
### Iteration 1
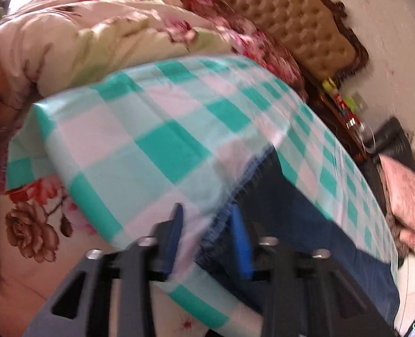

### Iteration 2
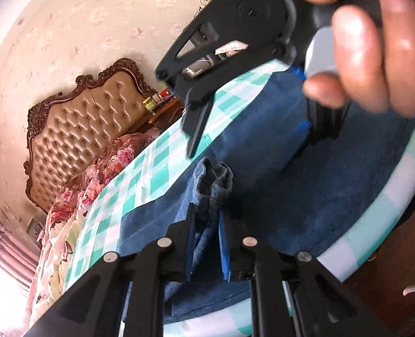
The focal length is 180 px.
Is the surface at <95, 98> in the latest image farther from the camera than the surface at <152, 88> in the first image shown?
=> yes
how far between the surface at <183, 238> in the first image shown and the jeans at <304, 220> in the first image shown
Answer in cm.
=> around 15.3 cm
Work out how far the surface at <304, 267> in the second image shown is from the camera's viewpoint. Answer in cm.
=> around 5.9 cm
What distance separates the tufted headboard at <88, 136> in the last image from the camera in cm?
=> around 136.8 cm
